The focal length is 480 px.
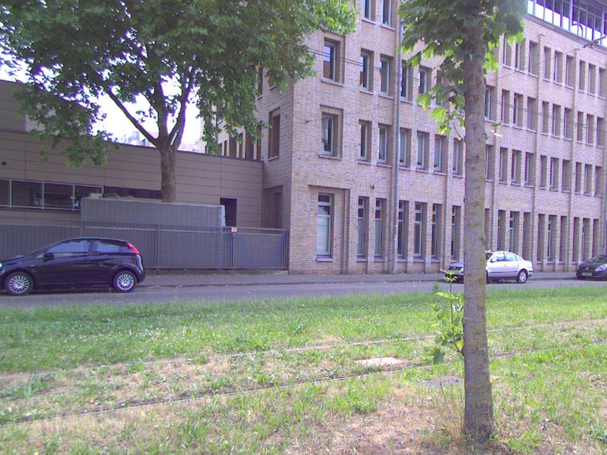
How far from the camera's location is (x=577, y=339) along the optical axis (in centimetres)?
727

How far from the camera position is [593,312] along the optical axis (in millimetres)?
10324

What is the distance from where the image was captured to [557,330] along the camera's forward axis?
8024 mm

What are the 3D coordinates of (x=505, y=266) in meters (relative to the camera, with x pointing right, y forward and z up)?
(9.16, 21.45, -1.68)

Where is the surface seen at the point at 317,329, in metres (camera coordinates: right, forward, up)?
(0.22, 7.41, -1.52)

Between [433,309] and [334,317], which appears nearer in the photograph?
[433,309]

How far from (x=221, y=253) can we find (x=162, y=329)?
1308 centimetres

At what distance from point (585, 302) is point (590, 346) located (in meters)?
5.57

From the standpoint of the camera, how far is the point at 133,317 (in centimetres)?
848

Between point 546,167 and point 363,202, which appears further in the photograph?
point 546,167

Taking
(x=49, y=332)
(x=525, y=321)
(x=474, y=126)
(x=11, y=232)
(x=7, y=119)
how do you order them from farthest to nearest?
(x=7, y=119) → (x=11, y=232) → (x=525, y=321) → (x=49, y=332) → (x=474, y=126)

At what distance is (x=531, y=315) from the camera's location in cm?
949

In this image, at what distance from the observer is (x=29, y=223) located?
16.8 metres

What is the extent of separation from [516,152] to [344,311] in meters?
23.7

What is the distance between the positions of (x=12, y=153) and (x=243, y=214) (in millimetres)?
9549

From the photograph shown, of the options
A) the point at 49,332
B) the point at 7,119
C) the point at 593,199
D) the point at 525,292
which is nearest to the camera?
the point at 49,332

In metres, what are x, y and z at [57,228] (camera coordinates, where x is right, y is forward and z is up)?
(-8.48, 17.21, -0.06)

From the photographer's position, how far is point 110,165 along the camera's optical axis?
20873 millimetres

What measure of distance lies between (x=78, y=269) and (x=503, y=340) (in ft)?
36.0

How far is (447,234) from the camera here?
25.8m

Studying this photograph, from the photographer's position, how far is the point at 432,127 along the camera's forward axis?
3.41 m

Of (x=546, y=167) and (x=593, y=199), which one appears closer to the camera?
(x=546, y=167)

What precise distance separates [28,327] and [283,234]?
14.5m
